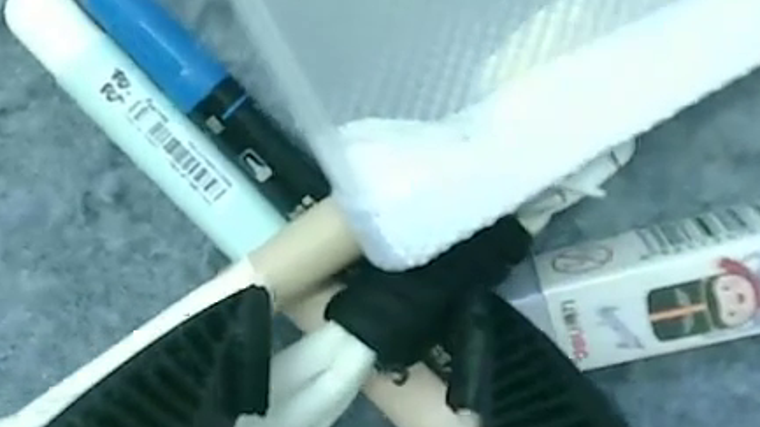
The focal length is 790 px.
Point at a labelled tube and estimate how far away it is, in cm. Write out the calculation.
Pixel: (697, 269)
Endpoints: (678, 220), (706, 345)
Span in pixels = √((706 − 678)² + (345 − 220)²) = 128 px
Actual span ≈ 2.0 cm
Distance = focal length × actual span ÷ span in pixels = 790 × 2.0 ÷ 128 = 12.3 cm
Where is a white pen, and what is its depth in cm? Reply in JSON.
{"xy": [120, 101], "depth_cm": 13.1}
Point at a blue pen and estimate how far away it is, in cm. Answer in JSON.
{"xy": [178, 76], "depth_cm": 13.0}
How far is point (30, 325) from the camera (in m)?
0.159
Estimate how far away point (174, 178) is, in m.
0.134
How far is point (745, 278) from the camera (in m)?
0.121
